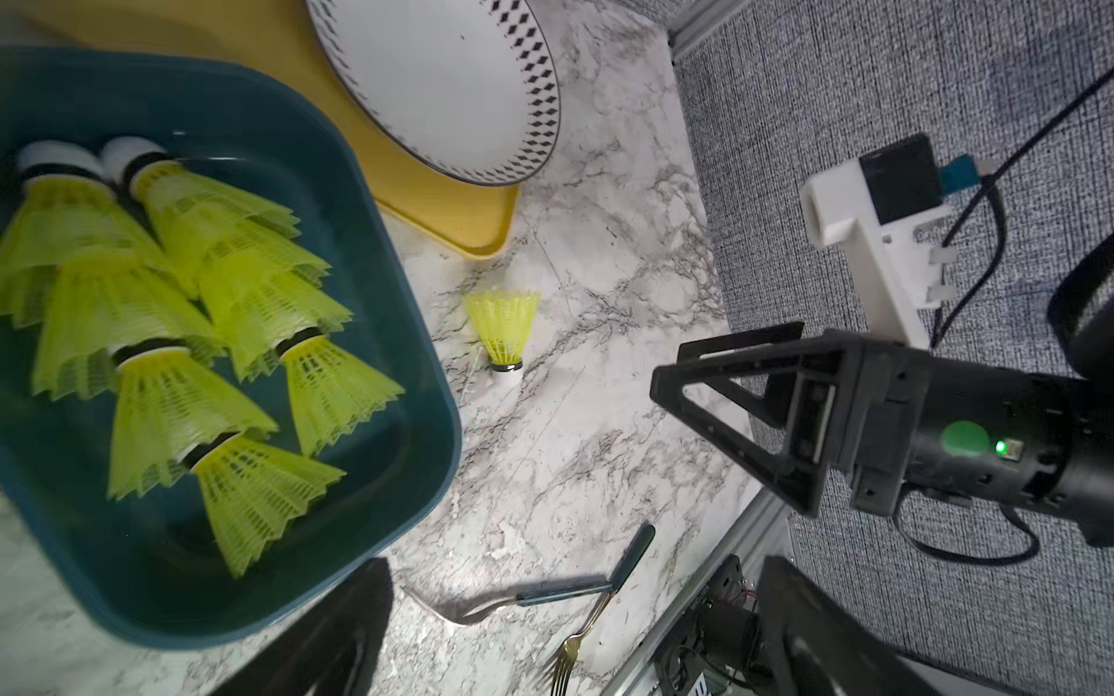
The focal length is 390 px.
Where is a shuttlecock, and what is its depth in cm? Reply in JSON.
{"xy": [261, 484], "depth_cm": 20.4}
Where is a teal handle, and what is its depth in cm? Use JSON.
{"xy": [647, 530], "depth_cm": 44.8}
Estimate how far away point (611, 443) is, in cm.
43.0
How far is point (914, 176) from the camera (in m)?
0.15
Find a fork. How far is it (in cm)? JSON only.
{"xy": [566, 653], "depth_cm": 36.3}
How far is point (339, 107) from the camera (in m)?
0.28
